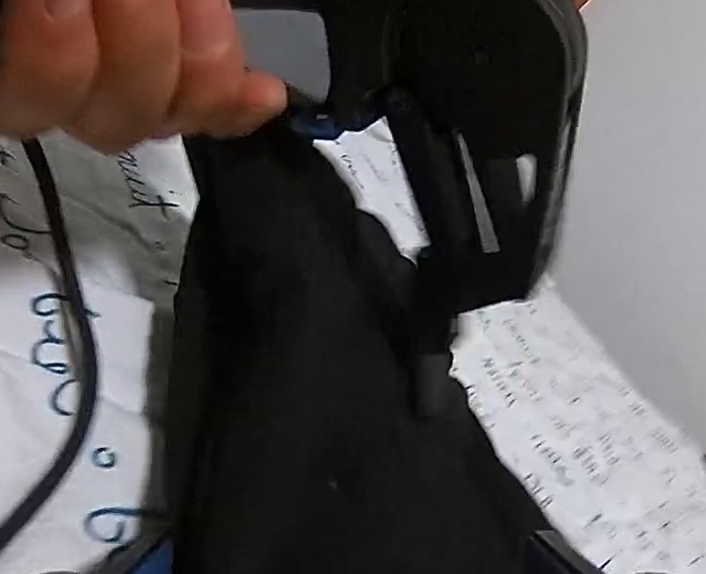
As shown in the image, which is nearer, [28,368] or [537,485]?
[28,368]

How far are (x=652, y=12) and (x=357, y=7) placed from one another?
1.277 meters

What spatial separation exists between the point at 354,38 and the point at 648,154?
1167 millimetres

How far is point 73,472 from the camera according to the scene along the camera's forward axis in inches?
5.54

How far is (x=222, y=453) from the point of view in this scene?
0.506 ft

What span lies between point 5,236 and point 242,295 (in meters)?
0.065

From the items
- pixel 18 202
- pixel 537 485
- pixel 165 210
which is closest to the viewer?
pixel 18 202

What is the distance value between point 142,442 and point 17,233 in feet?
0.222

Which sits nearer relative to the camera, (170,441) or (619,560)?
(170,441)

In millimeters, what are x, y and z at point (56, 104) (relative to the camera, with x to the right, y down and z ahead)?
(-47, -30, 110)

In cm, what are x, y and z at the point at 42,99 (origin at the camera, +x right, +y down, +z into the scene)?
(-4.9, -3.0, 10.8)

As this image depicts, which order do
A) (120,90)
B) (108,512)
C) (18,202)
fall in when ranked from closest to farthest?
1. (120,90)
2. (108,512)
3. (18,202)

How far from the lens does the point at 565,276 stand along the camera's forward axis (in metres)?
1.256

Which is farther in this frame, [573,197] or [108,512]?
[573,197]

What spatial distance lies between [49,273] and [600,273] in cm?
115.6

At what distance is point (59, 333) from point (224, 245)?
1.83 inches

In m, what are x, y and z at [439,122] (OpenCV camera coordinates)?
(0.021, -0.040, 0.177)

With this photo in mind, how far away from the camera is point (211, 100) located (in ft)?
0.433

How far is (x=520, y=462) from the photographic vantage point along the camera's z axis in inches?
14.30

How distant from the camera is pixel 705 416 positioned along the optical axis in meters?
1.100

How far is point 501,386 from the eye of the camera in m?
0.439

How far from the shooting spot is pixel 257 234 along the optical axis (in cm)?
18.5

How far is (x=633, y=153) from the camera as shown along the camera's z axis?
4.021ft
